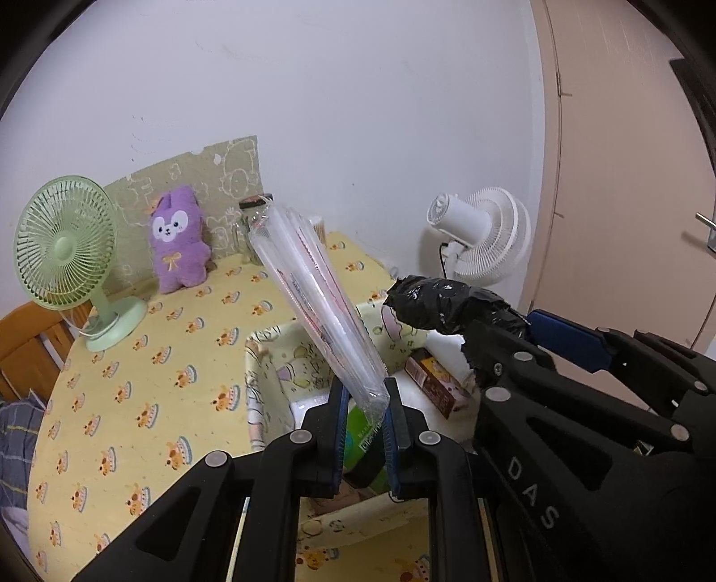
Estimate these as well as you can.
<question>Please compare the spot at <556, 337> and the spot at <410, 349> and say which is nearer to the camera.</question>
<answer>the spot at <556, 337></answer>
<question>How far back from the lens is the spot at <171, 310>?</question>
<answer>17.0 in</answer>
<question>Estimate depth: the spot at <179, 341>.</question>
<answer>14.0 in</answer>
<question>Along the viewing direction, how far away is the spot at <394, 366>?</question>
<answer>10.2 in</answer>
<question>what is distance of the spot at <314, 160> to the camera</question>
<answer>22.9 in</answer>
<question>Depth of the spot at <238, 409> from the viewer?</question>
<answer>10.3 in</answer>
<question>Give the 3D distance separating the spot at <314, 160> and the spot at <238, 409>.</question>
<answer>22.3 in</answer>
